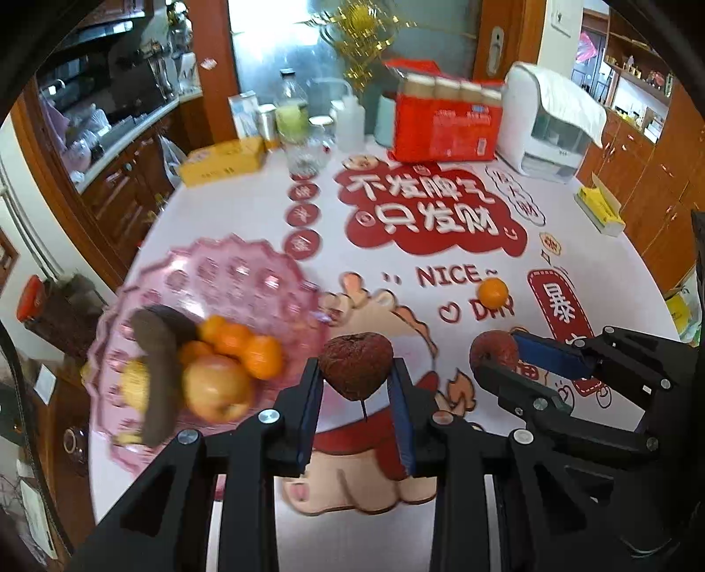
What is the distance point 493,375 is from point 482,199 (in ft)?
1.43

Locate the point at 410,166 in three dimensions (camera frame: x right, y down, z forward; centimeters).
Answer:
(12.3, -27.2, 50.5)

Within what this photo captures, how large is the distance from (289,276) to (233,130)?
1.746 ft

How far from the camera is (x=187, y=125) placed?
1464 millimetres

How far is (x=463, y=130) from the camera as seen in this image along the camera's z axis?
46.0cm

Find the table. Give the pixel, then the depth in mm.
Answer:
(246,210), 419 mm

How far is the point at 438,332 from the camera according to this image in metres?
0.29

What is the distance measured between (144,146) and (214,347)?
163.7cm

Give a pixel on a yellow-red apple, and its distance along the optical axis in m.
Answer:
(217, 387), 0.192 m

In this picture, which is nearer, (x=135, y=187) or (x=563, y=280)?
(x=563, y=280)

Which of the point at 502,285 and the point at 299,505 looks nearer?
the point at 299,505

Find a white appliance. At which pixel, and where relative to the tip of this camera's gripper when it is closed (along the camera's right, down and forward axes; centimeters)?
[548,122], offset (44.6, -43.2, 25.9)

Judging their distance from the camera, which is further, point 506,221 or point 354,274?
point 506,221

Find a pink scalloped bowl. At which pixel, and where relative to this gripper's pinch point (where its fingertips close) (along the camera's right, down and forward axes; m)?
[246,268], offset (-0.115, -0.069, 0.154)

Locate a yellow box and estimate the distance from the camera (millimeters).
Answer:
(222, 160), 456 millimeters

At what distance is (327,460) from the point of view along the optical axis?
21.9cm

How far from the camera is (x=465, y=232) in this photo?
39.2 cm

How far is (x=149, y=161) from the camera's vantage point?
3.673ft

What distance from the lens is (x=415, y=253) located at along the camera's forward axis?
363mm

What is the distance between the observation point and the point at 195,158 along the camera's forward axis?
0.47 metres

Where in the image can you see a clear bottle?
[293,114]

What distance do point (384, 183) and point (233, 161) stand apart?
1.007ft

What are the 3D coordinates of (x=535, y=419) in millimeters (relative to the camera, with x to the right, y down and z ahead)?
(79, 52, 88)
